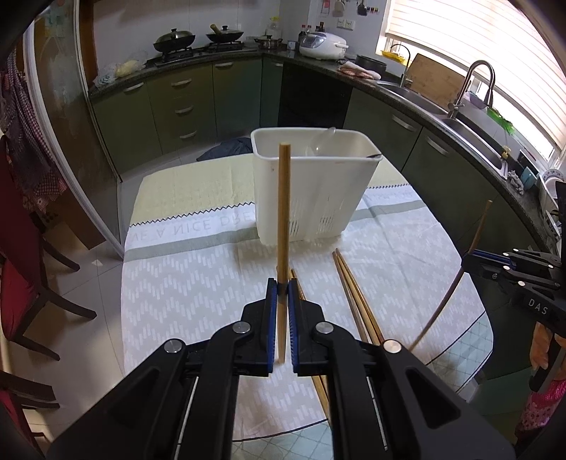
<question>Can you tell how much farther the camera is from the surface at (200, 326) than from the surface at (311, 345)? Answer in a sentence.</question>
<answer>The extra depth of the surface at (200, 326) over the surface at (311, 345) is 0.173 m.</answer>
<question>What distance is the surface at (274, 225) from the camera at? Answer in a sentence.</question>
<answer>The distance between the camera and the surface at (274, 225) comes out to 0.281 m.</answer>
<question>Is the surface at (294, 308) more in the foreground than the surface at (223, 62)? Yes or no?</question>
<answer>Yes.</answer>
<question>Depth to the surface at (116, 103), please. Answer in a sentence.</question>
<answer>Seen from the camera, the surface at (116, 103) lies at a depth of 0.913 m.</answer>
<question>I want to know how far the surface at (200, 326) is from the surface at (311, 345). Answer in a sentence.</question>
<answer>The Euclidean distance from the surface at (200, 326) to the surface at (311, 345) measures 0.220 m.</answer>
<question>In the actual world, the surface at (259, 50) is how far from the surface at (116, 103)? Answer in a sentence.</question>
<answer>The segment joining the surface at (259, 50) and the surface at (116, 103) has a length of 1.120 m.</answer>
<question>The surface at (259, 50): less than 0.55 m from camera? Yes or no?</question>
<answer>No.</answer>
